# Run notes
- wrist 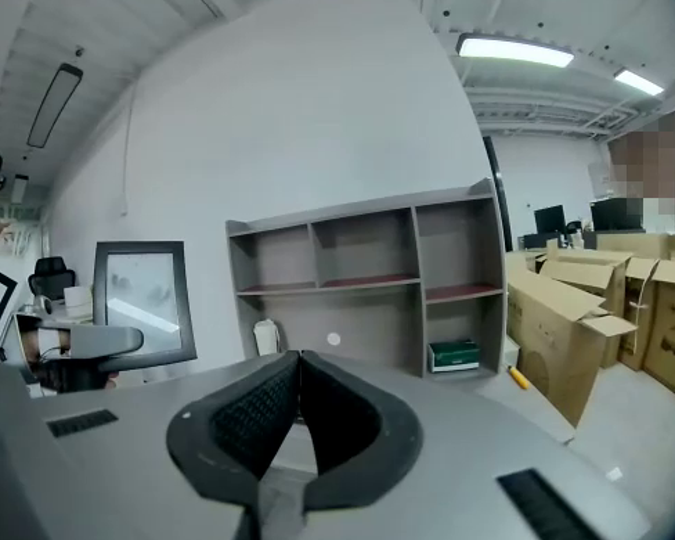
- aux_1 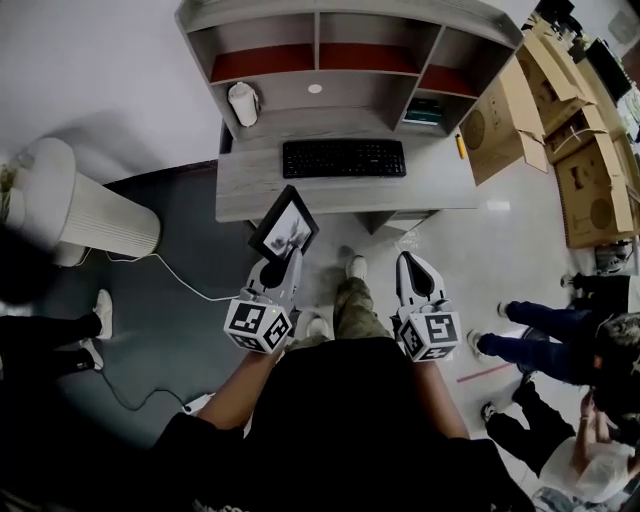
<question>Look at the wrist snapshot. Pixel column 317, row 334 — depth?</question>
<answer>about 806 mm</answer>
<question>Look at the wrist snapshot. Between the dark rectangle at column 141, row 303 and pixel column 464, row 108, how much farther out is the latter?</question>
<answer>about 451 mm</answer>
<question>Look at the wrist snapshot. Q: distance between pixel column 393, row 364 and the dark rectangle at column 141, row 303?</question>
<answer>about 807 mm</answer>
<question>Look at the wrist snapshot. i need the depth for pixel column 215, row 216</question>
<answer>about 802 mm</answer>
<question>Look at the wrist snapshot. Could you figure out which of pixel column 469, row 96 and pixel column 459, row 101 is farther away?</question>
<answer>pixel column 469, row 96</answer>
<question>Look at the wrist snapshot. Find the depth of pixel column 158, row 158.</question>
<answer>about 811 mm</answer>
